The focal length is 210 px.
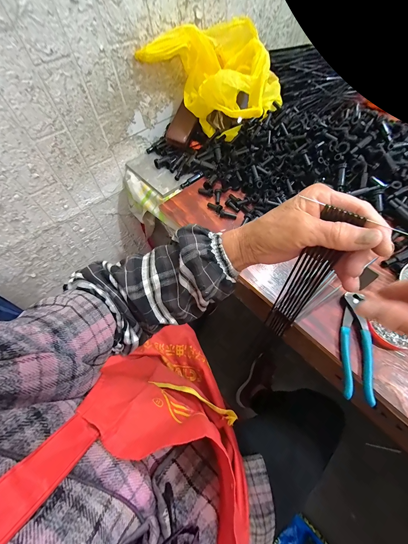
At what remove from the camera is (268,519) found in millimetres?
358

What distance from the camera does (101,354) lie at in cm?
22.2

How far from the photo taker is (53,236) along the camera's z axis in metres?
0.629

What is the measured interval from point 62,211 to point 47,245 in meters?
0.126

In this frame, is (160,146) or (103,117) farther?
(160,146)

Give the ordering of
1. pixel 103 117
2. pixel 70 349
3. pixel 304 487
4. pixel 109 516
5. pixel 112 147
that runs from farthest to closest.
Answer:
pixel 112 147
pixel 103 117
pixel 304 487
pixel 70 349
pixel 109 516

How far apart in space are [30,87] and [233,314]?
107.9 centimetres

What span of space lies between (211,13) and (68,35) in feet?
1.196

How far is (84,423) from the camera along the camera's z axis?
0.156 metres

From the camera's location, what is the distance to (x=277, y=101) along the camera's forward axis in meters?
0.556

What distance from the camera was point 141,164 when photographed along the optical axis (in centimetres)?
61.0

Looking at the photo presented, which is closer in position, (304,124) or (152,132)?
(304,124)

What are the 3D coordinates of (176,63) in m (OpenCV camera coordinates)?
(-0.072, -0.542, 0.549)

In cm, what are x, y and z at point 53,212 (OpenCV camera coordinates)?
(-41.9, -16.5, 58.3)

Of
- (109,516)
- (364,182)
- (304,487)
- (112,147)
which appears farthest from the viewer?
(112,147)

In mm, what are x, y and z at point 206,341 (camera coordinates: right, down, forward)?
(11, 381, 1152)

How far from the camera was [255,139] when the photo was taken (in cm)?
51.9

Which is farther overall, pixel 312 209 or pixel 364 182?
pixel 364 182

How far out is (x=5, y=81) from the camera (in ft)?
1.252

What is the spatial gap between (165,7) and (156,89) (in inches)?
5.52

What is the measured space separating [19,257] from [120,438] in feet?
2.172

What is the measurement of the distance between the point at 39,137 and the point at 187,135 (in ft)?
1.138

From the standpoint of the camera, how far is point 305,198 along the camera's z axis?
0.651 feet
